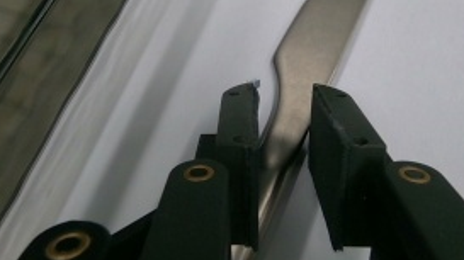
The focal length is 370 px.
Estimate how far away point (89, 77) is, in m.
0.13
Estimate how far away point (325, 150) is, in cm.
8.4
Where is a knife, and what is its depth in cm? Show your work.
Pixel: (310, 51)
Endpoints: (281, 43), (336, 66)
Size in the image = sqrt((336 - 281)**2 + (66 - 43)**2) = 60 px
Physical size ~ 2.0 cm
Depth = focal length * physical size / size in the image = 370 * 2.0 / 60 = 12.3 cm
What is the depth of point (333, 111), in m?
0.09
